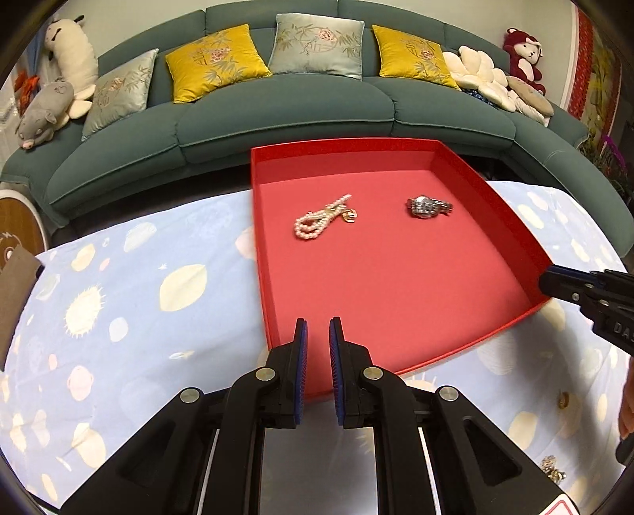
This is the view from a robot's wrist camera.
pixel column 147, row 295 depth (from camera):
18.0 cm
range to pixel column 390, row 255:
20.8 cm
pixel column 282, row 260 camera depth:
20.3 cm
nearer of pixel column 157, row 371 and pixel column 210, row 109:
Pixel column 157, row 371
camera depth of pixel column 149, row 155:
57.5 cm
